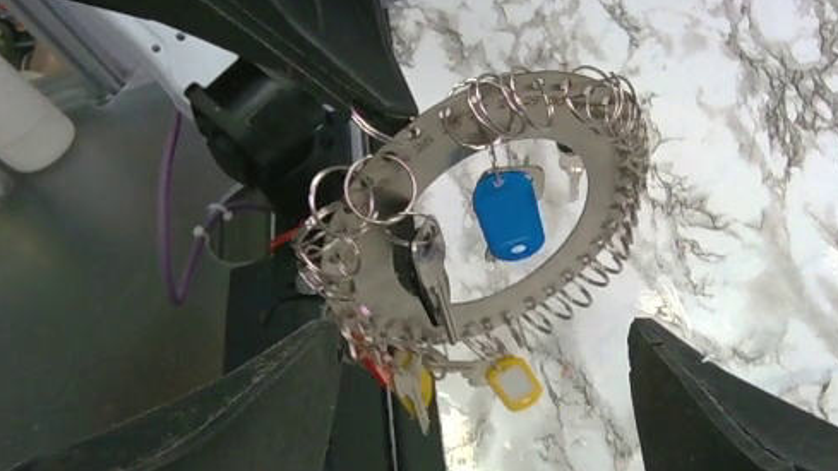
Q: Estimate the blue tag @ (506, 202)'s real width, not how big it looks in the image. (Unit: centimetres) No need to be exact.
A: About 2 centimetres, judging by the image.
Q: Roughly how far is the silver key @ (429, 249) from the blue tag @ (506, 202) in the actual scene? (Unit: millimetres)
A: They're about 33 millimetres apart.
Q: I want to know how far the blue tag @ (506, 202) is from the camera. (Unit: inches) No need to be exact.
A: 10 inches, roughly.
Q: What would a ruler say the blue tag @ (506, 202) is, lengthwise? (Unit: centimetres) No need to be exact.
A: That's around 3 centimetres.
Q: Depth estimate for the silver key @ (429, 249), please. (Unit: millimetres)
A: Around 233 millimetres.
